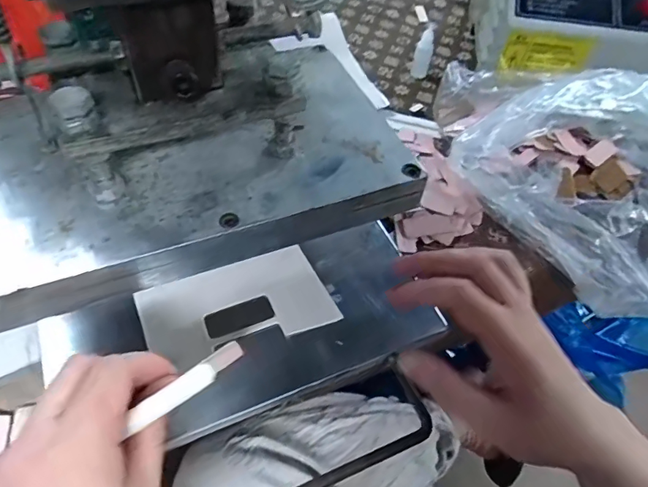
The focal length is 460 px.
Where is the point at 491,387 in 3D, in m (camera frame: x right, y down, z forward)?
(0.100, 0.085, 0.275)

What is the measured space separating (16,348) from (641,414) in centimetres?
165.1

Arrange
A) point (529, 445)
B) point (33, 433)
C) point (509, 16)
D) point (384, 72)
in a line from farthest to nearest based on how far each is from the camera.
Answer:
point (384, 72)
point (509, 16)
point (529, 445)
point (33, 433)

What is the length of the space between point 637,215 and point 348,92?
0.377 meters

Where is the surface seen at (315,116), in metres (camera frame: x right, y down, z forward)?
(-0.006, -0.094, 0.343)

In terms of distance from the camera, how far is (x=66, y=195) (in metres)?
0.287

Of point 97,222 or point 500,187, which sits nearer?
point 97,222

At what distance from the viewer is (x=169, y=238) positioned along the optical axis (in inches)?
10.61

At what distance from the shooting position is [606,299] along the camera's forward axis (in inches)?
20.34

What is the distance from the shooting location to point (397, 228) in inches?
19.45

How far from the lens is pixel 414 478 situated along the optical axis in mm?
520

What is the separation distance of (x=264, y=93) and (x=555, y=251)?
364 mm

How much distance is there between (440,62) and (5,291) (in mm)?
657

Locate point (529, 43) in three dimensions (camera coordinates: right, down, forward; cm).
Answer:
(23.6, -22.9, 53.1)

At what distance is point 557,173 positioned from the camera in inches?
20.31

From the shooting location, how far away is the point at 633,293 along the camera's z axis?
1.669ft

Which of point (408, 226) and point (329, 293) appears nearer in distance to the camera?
point (329, 293)

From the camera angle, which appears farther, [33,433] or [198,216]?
[198,216]

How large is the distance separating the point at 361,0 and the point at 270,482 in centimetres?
72.6

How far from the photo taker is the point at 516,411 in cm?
27.1

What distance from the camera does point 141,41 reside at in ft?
0.781

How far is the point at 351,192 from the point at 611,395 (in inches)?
36.50

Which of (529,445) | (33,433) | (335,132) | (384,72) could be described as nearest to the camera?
(33,433)
